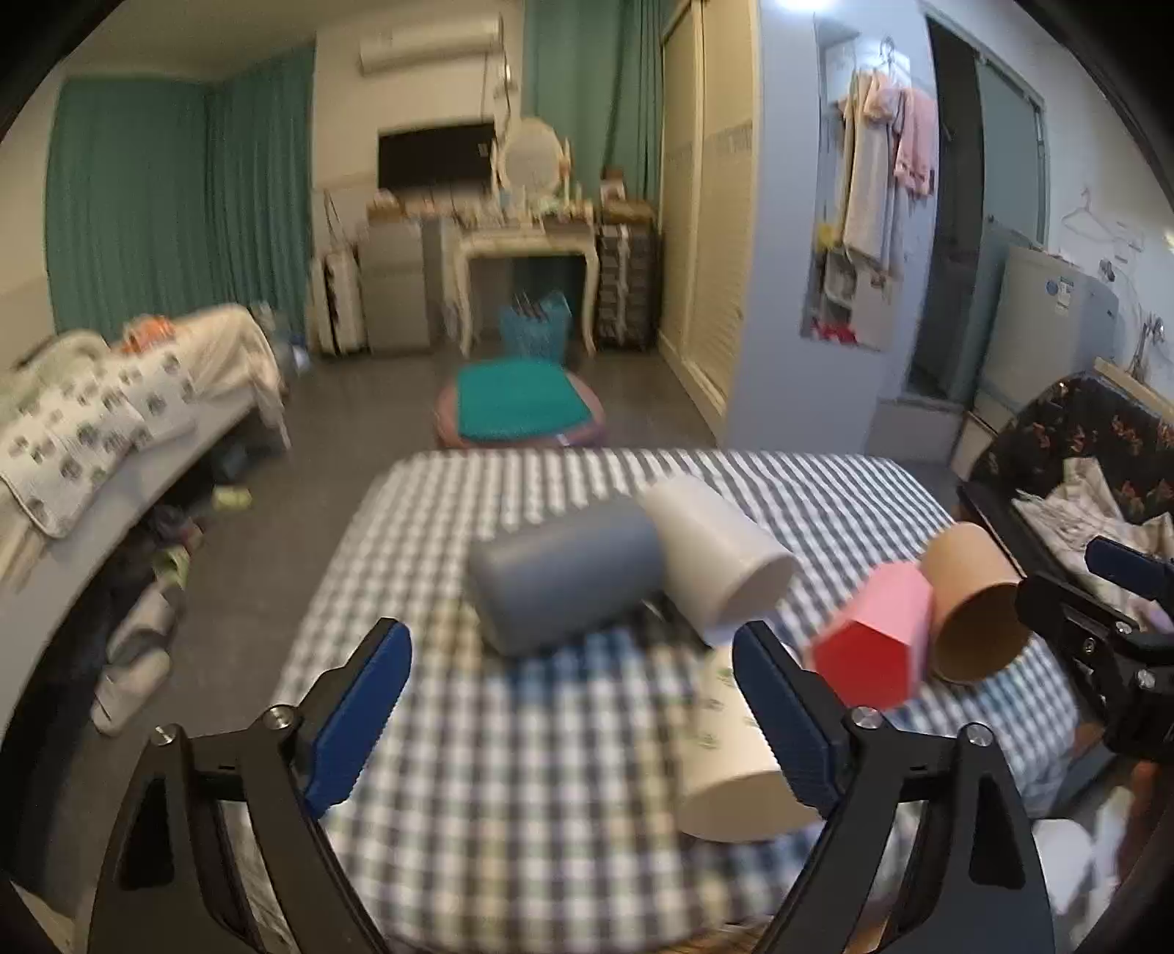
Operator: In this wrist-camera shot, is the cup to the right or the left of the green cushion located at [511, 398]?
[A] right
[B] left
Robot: A
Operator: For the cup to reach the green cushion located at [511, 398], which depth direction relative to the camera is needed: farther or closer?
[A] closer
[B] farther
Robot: B
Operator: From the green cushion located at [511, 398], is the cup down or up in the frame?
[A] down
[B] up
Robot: A
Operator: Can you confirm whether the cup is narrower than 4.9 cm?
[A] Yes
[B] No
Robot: B
